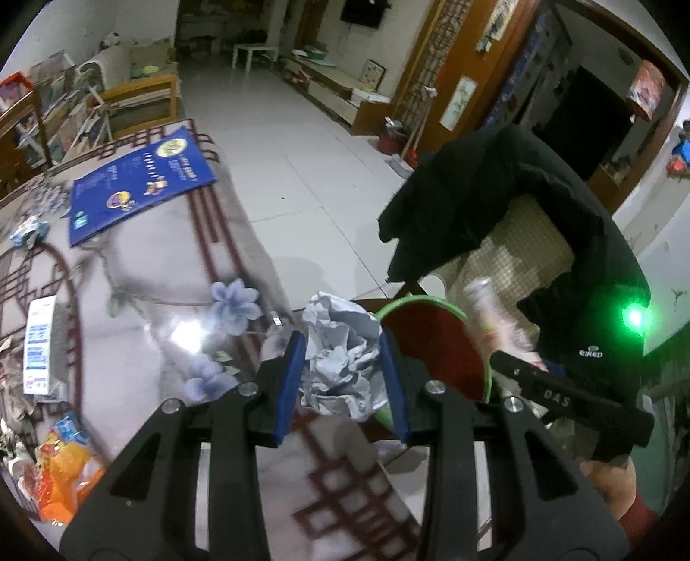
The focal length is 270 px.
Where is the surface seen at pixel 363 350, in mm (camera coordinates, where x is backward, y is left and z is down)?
(-112, -9, 35)

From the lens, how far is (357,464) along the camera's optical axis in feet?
0.645

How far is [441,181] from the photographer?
490mm

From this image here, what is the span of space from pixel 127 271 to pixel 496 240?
630mm

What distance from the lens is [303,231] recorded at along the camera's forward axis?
136.3cm

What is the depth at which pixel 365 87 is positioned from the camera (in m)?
2.199

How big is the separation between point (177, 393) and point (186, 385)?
0.52 inches

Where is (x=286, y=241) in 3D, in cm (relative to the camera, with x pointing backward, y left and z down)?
(-129.2, 28.1, -14.7)

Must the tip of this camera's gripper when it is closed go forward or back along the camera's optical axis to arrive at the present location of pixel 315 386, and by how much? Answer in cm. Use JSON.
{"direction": "back", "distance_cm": 2.2}

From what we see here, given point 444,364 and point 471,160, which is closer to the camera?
point 471,160

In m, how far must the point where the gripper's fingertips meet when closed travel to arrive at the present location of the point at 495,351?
0.165

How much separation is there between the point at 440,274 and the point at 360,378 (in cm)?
59.2

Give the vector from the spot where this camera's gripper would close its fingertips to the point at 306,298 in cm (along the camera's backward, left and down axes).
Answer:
(-101.0, 15.8, 8.5)

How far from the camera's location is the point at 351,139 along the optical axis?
216.3 cm

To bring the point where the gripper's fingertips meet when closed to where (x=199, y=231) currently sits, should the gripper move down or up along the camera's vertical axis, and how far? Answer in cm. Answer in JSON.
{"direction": "up", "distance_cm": 8.4}

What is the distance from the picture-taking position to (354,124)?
7.118ft

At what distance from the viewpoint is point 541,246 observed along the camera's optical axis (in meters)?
0.397

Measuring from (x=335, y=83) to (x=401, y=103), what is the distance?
0.717m

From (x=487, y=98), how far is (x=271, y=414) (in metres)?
2.239

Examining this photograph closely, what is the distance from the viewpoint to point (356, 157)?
6.507 ft

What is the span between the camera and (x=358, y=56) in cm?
223.1

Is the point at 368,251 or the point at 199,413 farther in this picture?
the point at 368,251

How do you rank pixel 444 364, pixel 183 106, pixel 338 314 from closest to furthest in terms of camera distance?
pixel 338 314 → pixel 444 364 → pixel 183 106

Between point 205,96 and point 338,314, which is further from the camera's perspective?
point 205,96

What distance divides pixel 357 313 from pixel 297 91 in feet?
11.330

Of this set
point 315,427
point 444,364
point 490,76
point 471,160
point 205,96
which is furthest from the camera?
point 205,96

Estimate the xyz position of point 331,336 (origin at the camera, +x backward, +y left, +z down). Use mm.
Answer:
(-112, 5, 28)
